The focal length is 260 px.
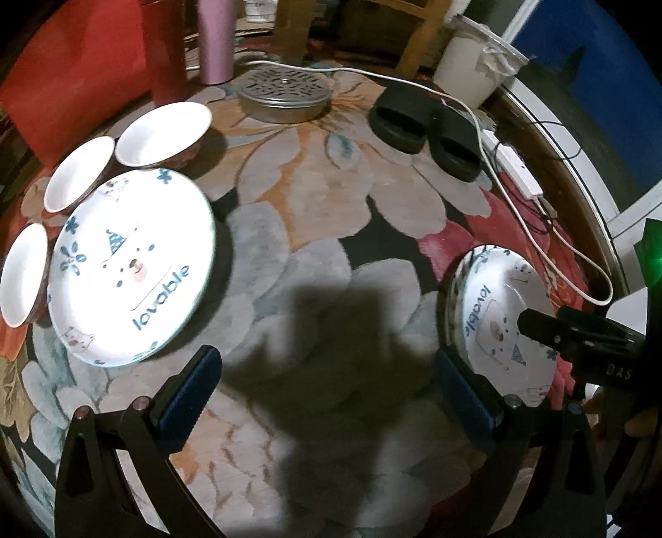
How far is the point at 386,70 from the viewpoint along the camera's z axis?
46.3cm

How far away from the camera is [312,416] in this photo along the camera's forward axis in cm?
18.2

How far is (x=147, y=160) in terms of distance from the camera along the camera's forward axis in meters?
0.22

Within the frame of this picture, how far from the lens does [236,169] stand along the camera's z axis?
0.25m

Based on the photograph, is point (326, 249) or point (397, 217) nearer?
point (326, 249)

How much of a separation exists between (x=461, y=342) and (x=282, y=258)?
0.570 feet

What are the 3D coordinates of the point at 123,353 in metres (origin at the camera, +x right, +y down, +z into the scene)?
(-0.162, 0.061, 0.143)

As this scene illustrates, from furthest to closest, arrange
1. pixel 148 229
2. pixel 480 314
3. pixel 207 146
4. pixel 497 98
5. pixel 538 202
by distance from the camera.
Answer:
pixel 497 98 > pixel 538 202 > pixel 207 146 > pixel 480 314 > pixel 148 229

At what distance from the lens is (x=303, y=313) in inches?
8.39

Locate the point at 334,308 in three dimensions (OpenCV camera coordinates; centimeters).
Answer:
(0.4, 2.8, 22.1)

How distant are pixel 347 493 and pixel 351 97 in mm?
542

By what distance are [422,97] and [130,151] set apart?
426 mm

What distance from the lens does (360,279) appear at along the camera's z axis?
23.7cm

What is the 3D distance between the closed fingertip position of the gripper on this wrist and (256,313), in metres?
0.10

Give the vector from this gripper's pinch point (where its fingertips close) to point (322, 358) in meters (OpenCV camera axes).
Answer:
(-0.006, 0.033, 0.072)

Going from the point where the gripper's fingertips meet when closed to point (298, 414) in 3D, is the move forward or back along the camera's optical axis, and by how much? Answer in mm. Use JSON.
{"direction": "forward", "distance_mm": 50}

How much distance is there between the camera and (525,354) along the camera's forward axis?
235mm

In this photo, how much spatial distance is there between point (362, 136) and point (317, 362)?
0.990ft

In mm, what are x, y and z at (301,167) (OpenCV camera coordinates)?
(-34, -125, 274)

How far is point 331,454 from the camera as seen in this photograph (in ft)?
0.56

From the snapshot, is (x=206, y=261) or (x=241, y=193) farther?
(x=241, y=193)

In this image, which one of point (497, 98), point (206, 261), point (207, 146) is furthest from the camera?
point (497, 98)

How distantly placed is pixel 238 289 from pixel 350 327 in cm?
10.2

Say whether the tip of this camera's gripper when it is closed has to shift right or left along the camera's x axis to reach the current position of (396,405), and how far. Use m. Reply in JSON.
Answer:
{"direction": "right", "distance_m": 0.059}

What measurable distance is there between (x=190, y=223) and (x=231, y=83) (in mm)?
315

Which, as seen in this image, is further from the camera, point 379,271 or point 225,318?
point 379,271

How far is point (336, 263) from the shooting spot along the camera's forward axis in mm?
238
